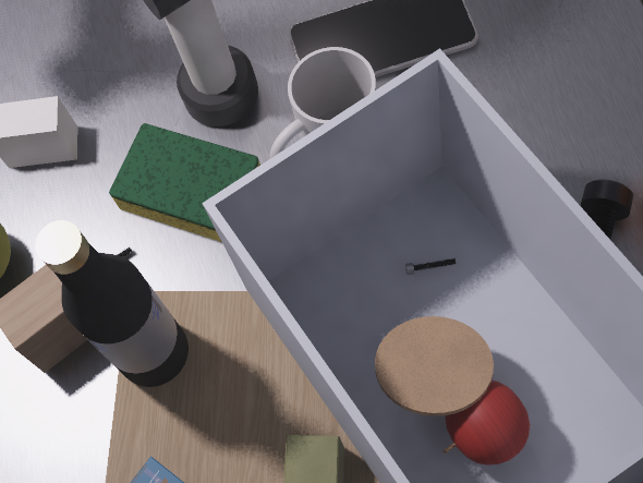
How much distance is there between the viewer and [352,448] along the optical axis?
843 millimetres

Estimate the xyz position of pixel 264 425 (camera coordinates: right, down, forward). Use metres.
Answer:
(-0.045, 0.144, 0.858)

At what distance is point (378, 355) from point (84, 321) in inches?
8.50

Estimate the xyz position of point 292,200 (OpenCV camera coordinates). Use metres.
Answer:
(-0.021, -0.031, 0.810)

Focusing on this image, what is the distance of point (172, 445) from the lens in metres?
0.860

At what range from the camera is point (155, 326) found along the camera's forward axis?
31.42 inches

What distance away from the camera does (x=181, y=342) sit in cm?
86.7

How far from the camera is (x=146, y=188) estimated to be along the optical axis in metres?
0.916

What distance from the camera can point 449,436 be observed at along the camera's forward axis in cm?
83.5

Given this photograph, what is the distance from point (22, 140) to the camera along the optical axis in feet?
3.063

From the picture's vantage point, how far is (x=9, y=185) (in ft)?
3.184

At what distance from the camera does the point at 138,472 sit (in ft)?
2.708

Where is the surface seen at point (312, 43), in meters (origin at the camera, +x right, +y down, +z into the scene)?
(-0.008, -0.178, 0.981)
